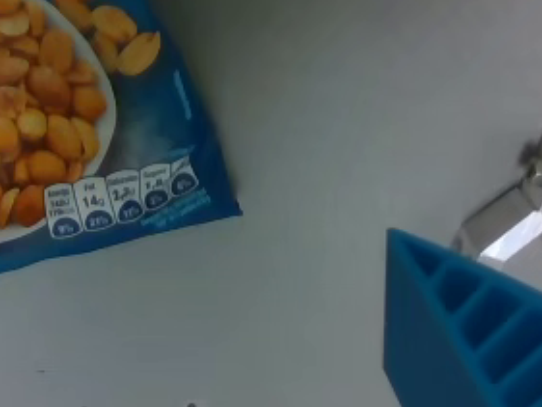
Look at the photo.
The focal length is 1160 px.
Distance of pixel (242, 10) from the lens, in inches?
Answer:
14 in
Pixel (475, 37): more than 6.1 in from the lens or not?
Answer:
Yes
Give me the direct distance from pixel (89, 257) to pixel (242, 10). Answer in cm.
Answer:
9 cm
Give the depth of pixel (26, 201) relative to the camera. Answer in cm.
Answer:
33 cm
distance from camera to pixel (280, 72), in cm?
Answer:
35 cm
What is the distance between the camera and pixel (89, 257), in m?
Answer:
0.37 m
